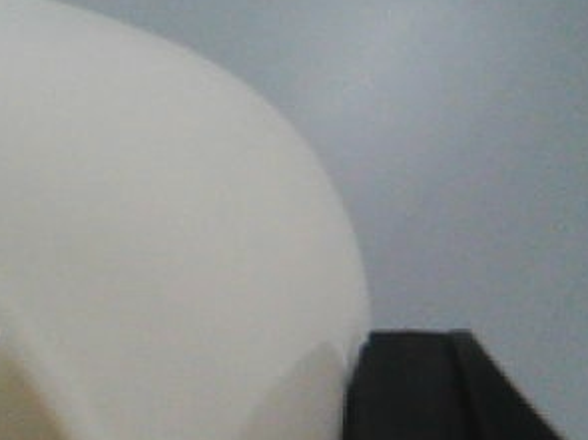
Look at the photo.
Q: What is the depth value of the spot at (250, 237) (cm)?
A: around 11.6 cm
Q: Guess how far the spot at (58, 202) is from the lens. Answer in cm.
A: around 10.2 cm
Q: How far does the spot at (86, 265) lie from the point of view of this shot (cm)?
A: around 9.5 cm
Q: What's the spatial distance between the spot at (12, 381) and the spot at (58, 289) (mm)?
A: around 81 mm
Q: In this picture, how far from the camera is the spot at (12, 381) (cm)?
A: around 16.4 cm
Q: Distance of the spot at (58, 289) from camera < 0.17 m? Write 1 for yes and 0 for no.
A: 1
